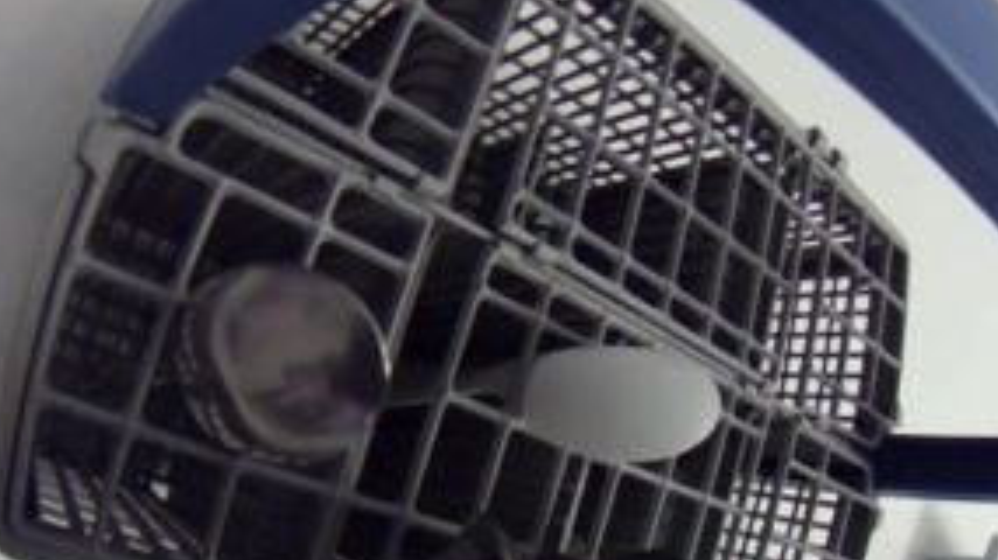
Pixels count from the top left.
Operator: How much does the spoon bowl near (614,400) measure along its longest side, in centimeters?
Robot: 3.5
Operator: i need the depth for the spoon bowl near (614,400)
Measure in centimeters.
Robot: 13.0
